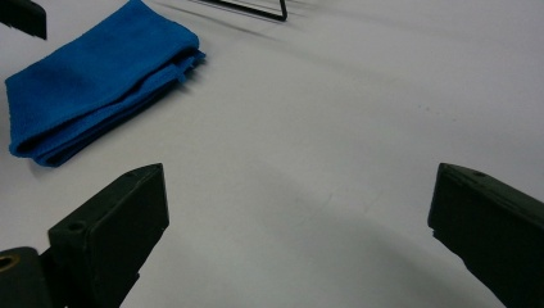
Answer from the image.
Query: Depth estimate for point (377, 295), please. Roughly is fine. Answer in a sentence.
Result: Seen from the camera, point (377, 295) lies at a depth of 11 centimetres.
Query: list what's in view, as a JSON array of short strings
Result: ["folded blue cloth", "white tabletop", "two black gripper fingers", "thin black wire or rod at the top edge", "dark object at the top left corner"]
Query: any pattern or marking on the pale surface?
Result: Plain, with a few tiny dark specks and faint marks
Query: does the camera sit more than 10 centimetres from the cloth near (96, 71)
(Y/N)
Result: Y
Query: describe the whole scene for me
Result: The camera looks down at a mostly bare, pale surface between two open dark gripper fingers. A folded blue cloth lies at the upper left, and part of a thin black wire or rod shows at the top edge. A bit of another dark object pokes in at the top left corner.
